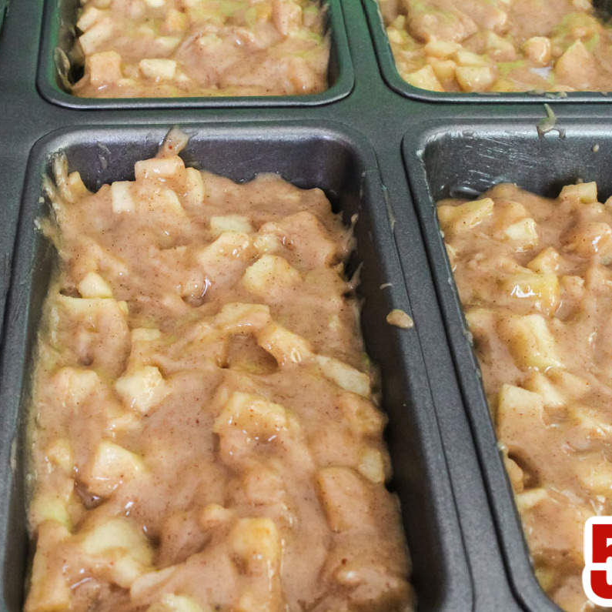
What's the z-distance of the diced apple chunk at pixel (530, 341) from the camera? Round it. Answer: 8 inches.
Distance of the chopped apple piece at pixel (112, 468) from the lens? Round it. Answer: The depth is 8 inches.
